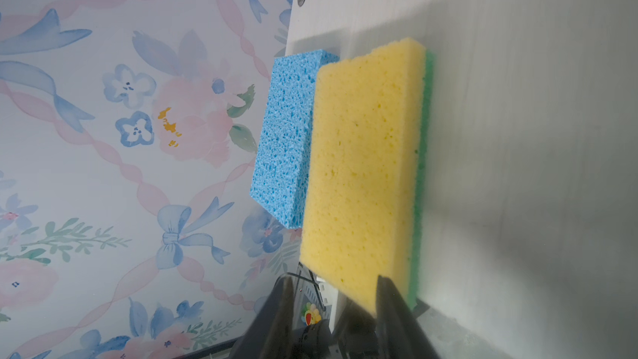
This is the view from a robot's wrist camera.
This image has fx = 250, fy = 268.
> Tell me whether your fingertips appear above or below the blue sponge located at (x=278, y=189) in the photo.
below
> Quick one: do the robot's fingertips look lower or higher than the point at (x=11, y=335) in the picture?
higher
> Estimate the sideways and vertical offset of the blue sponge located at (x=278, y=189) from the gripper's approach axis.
left 4.7 centimeters, down 2.9 centimeters
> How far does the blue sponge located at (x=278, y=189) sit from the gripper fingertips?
11.5 centimeters
